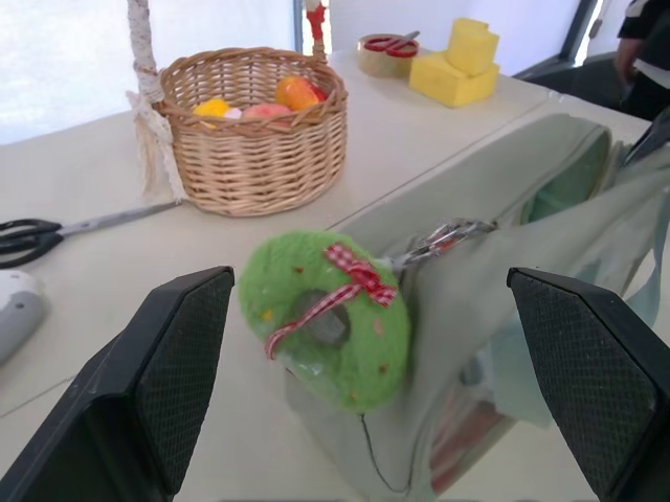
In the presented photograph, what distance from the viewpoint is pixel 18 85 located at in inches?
25.49

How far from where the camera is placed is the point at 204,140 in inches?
14.00

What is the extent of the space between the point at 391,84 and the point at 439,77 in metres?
0.094

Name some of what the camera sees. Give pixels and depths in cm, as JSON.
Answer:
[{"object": "green plush keychain", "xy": [326, 314], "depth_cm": 15.4}]

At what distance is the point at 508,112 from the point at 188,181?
0.487 meters

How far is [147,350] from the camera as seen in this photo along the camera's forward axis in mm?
64

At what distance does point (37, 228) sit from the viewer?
379mm

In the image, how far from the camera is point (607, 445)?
0.217ft

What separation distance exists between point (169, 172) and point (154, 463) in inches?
14.41

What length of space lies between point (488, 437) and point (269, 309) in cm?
16.4

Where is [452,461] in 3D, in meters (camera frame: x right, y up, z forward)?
(0.064, -0.114, 0.224)

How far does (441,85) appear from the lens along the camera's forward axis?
0.623 m

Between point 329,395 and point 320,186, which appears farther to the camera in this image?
point 320,186

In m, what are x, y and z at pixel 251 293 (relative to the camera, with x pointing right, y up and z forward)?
(-0.032, -0.016, 0.162)

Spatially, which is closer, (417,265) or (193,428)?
(193,428)

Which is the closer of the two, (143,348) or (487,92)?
(143,348)

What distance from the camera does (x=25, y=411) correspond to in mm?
260

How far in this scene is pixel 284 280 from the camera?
0.511 ft
